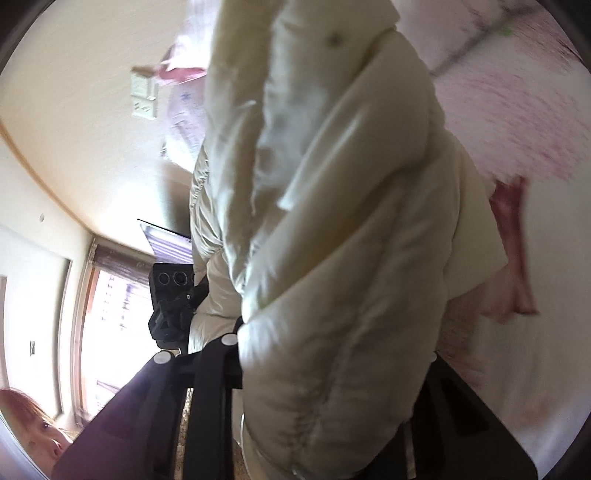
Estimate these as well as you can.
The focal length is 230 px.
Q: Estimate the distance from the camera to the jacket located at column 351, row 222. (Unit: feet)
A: 0.2 ft
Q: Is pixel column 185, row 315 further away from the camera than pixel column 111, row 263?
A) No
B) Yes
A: A
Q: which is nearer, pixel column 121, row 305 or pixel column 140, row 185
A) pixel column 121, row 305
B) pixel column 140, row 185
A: B
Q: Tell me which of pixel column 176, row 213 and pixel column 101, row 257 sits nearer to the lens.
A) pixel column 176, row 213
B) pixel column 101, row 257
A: A
